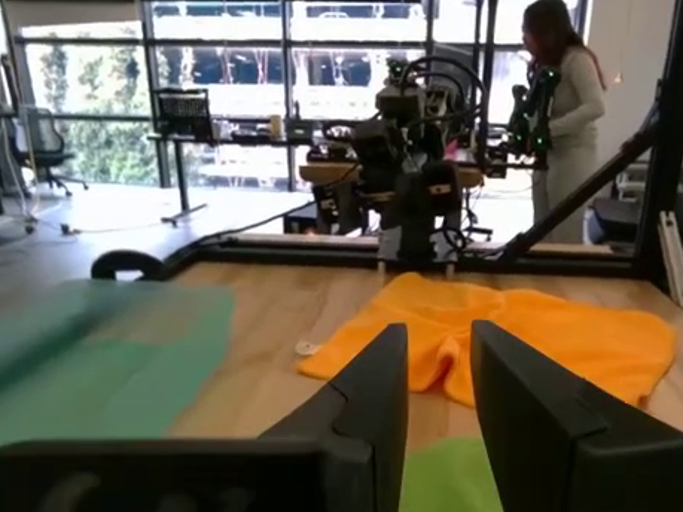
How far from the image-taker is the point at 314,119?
399.3 cm

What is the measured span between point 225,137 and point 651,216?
3714mm

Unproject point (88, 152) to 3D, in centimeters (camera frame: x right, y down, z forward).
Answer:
(-221.1, -91.1, 447.1)

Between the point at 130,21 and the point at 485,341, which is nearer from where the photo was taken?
the point at 485,341

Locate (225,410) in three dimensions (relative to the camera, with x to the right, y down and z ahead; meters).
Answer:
(-0.097, 0.130, 0.416)

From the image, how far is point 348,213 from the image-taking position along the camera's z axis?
602 mm

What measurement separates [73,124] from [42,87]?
386mm

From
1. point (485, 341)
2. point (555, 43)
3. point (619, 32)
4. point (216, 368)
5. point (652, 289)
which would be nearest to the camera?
point (485, 341)

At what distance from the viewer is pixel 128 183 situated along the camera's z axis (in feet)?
14.745

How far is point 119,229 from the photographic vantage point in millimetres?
3696

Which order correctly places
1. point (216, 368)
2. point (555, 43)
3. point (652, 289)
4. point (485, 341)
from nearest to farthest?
point (485, 341)
point (216, 368)
point (652, 289)
point (555, 43)

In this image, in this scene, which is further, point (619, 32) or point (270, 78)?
point (270, 78)

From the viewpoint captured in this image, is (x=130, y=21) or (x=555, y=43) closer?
(x=555, y=43)

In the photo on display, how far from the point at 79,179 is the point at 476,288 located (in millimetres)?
4671

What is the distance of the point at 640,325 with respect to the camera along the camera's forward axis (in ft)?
1.743

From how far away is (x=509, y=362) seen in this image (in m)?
0.079

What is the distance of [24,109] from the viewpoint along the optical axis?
13.522ft

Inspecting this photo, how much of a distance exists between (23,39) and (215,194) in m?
2.039

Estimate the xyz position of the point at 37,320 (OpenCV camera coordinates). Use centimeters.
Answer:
(-29.7, 6.4, 50.3)

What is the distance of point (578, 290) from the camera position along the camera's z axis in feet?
2.187

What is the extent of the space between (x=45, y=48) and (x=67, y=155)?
0.888 m

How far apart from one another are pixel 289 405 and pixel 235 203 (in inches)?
152.55

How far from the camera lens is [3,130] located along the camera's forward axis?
12.253ft
